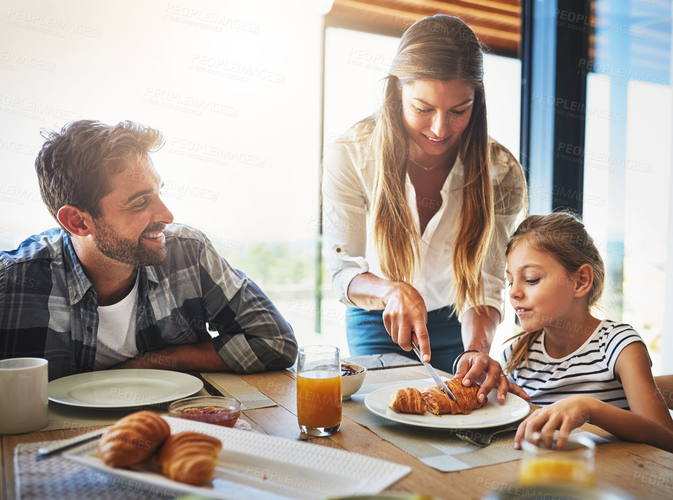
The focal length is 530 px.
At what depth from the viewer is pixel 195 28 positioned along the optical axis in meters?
3.25

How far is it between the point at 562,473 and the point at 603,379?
0.97 m

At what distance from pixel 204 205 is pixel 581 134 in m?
2.31

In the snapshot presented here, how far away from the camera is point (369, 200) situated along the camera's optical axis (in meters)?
2.00

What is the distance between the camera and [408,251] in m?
1.97

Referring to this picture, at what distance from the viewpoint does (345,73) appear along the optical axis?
132 inches

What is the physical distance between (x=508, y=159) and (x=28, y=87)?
2404mm

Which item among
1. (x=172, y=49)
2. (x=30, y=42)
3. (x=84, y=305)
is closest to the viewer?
(x=84, y=305)

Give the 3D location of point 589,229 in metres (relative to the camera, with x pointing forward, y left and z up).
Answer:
(3.13, -1.49, 0.12)

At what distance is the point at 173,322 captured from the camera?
156 cm

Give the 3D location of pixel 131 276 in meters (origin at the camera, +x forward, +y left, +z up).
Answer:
(1.59, 0.61, -0.08)

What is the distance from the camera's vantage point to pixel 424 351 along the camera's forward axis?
1.25 meters

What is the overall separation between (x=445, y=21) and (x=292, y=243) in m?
2.47

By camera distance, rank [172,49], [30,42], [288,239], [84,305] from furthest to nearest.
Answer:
[288,239], [172,49], [30,42], [84,305]

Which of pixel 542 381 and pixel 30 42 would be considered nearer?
pixel 542 381

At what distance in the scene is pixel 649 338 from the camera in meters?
2.79

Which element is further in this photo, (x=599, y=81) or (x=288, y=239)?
(x=288, y=239)

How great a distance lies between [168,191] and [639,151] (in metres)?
2.55

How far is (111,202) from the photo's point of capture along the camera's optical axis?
160cm

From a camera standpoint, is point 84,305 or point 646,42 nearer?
point 84,305

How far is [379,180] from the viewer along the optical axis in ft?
6.26

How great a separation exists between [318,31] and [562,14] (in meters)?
1.42

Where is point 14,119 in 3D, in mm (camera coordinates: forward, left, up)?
(2678, 1619, 657)
